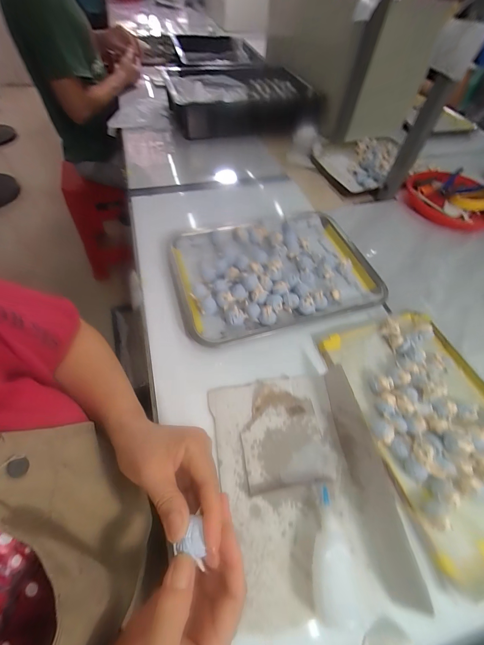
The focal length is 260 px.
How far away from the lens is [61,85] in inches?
31.99

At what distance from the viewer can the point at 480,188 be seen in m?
0.636

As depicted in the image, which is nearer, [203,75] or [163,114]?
[163,114]

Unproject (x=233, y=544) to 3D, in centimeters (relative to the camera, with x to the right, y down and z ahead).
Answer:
(-0.6, 16.2, 18.9)

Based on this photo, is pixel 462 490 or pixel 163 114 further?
pixel 163 114

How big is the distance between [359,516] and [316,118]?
3.741ft

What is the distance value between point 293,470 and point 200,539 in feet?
0.497

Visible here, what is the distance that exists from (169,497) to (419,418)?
1.026 feet

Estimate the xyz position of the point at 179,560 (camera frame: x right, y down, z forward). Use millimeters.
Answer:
(-44, 166, 181)

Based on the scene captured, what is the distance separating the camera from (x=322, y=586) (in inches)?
9.45

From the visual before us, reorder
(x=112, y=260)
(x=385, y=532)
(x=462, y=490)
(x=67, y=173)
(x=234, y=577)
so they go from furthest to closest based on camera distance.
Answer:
1. (x=112, y=260)
2. (x=67, y=173)
3. (x=462, y=490)
4. (x=385, y=532)
5. (x=234, y=577)

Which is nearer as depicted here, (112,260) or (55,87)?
(55,87)

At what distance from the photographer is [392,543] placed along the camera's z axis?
255mm

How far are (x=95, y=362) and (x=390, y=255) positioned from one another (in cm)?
56.9

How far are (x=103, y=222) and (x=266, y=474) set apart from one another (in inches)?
56.19

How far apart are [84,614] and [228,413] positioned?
20.9 cm

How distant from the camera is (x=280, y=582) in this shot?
0.845ft

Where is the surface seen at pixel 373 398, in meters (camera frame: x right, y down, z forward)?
(0.183, 0.106, 0.362)

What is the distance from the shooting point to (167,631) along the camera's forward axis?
158 millimetres

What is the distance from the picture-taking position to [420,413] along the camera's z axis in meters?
0.333

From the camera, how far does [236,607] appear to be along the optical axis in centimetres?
18.0

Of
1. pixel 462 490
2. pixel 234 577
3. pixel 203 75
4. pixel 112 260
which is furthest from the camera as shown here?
pixel 112 260

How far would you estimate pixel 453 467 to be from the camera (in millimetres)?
309
